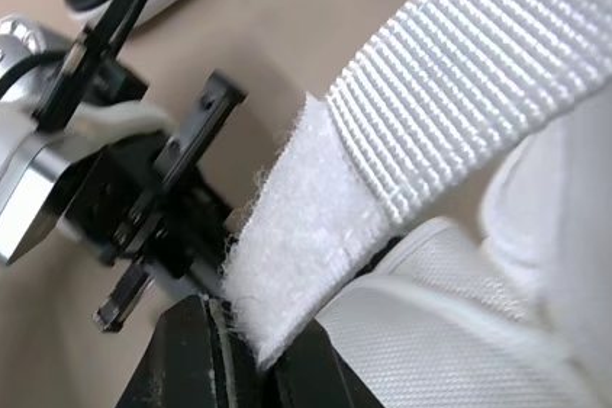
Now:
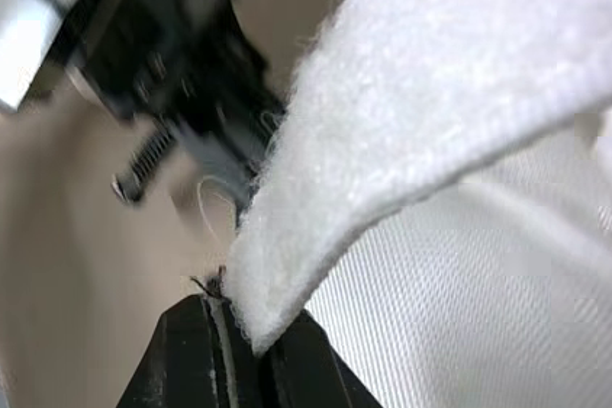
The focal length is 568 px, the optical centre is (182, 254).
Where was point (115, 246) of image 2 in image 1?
[100, 373]
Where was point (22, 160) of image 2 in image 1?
[10, 295]
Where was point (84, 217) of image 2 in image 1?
[70, 346]
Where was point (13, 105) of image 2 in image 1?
[8, 252]
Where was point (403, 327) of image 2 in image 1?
out of view
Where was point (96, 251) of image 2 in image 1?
[82, 379]
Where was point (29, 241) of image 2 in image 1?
[17, 372]
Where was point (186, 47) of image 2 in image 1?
[159, 199]
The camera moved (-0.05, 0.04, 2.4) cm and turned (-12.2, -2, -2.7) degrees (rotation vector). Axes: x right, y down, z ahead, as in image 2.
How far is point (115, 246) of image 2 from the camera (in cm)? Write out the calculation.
Same point in image 1: (100, 373)
Lens distortion: small
With the camera's turn undone = (100, 373) rotated by (12.2, 2, 2.7) degrees = (119, 247)
Disparity in x = 119 - 115 = 4 px, too small to triangulate
Depth: about 29.0 cm
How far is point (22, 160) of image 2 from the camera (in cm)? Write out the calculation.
Same point in image 1: (10, 295)
Lens distortion: small
With the camera's turn undone = (10, 295) rotated by (12.2, 2, 2.7) degrees = (31, 166)
Disparity in x = 31 - 22 = 9 px, too small to triangulate
Depth: about 35.6 cm
